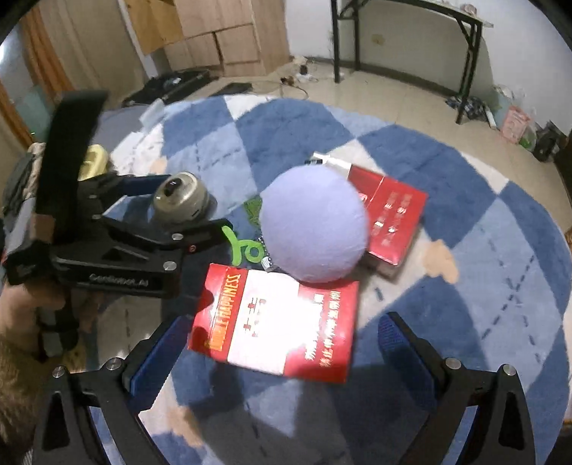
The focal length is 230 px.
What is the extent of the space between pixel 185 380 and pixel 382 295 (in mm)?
161

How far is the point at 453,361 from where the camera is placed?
0.061 metres

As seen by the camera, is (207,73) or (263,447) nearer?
(263,447)

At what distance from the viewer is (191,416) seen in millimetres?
127

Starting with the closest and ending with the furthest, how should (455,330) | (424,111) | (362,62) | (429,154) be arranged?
(455,330) < (429,154) < (424,111) < (362,62)

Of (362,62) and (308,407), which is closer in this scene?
(308,407)

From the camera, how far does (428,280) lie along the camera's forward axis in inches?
6.24

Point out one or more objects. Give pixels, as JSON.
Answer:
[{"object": "lilac plush ball", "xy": [314, 225]}]

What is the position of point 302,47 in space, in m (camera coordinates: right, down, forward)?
(0.159, -1.592, 1.595)

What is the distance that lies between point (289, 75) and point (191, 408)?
186.8 centimetres

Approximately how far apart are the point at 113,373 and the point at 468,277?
23.1 cm

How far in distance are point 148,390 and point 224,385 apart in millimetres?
94

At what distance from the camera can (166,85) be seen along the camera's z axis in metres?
1.473

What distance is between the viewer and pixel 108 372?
54 mm

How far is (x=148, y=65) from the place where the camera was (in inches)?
67.00

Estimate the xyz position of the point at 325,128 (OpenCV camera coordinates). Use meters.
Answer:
(0.048, -0.129, 0.271)

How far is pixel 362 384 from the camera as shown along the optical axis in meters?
0.131

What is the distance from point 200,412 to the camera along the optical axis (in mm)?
128
